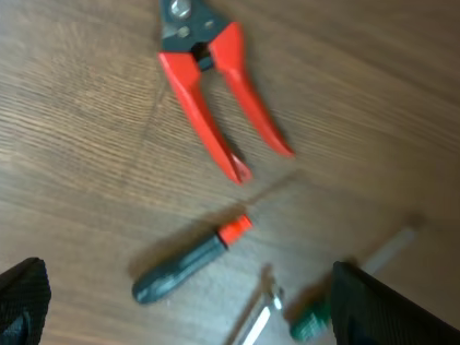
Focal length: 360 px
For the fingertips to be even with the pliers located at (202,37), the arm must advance 0.145 m.
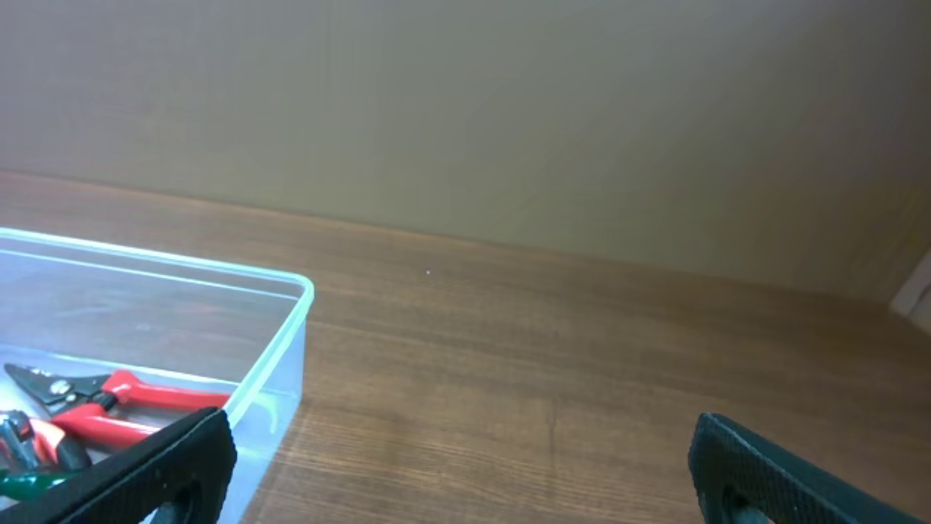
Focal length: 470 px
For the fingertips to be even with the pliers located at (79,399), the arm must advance 0.168 m.
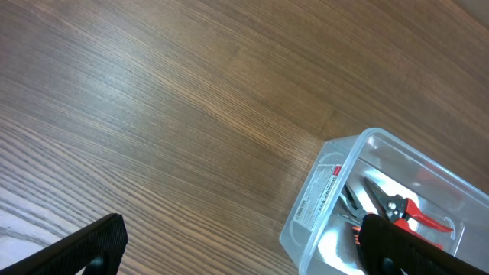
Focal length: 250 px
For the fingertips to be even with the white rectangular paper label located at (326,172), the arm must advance 0.176 m.
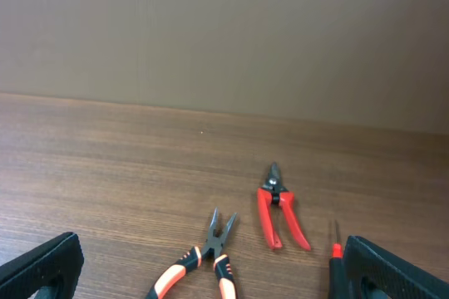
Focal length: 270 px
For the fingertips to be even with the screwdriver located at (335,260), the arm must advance 0.139 m.
